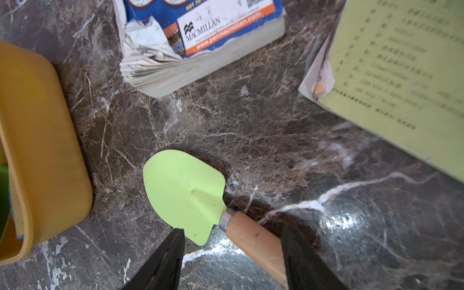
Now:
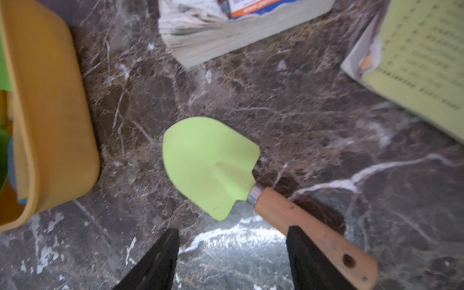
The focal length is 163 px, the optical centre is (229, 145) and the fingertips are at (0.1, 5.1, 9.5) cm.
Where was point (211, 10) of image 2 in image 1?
[165, 50]
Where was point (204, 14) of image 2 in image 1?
[160, 54]
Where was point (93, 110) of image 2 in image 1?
[82, 141]
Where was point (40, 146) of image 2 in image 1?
[32, 186]
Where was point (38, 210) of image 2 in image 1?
[36, 243]
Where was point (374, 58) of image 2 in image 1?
[326, 83]
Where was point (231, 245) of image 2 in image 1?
[214, 265]
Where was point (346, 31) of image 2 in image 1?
[301, 53]
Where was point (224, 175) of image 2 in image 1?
[199, 202]
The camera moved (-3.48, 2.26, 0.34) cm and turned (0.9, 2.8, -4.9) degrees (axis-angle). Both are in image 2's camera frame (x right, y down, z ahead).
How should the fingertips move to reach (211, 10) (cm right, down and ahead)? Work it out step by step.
Same point in image 1: (165, 50)
Lens distortion: small
Without the rotation = (165, 50) rotated by (-0.9, -2.8, 4.9) degrees = (165, 46)
Shift in x = 165 − 211 = -46 px
Pixels from centre = 165 − 229 = -64 px
Depth = (focal length × move right − pixels from centre × move ahead) ÷ shift = (163 × (-3.48) − (-64) × 0.34) ÷ (-46) = (-567.24 − (-21.76)) ÷ (-46) = -545.48 ÷ (-46) = 11.9 cm
Right of the camera ≈ -1.4 cm
Down from the camera ≈ -9.3 cm
Offset = (right, down, depth) − fingertips = (-1.4, -9.3, 11.9) − (0.1, 5.1, 9.5) = (-1.5, -14.4, 2.4) cm
Between the fingers? no
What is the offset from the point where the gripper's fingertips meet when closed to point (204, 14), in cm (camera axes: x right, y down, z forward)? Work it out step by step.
Same point in image 1: (160, 54)
Lens distortion: small
Without the rotation = (160, 54) rotated by (-0.9, -2.8, 4.9) degrees = (159, 50)
Shift in x = 159 − 204 = -45 px
Pixels from centre = 159 − 229 = -70 px
Depth = (focal length × move right − pixels from centre × move ahead) ÷ shift = (163 × (-3.48) − (-70) × 0.34) ÷ (-45) = (-567.24 − (-23.8)) ÷ (-45) = -543.44 ÷ (-45) = 12.1 cm
Right of the camera ≈ -1.9 cm
Down from the camera ≈ -9.1 cm
Offset = (right, down, depth) − fingertips = (-1.9, -9.1, 12.1) − (0.1, 5.1, 9.5) = (-2.0, -14.2, 2.6) cm
Between the fingers? no
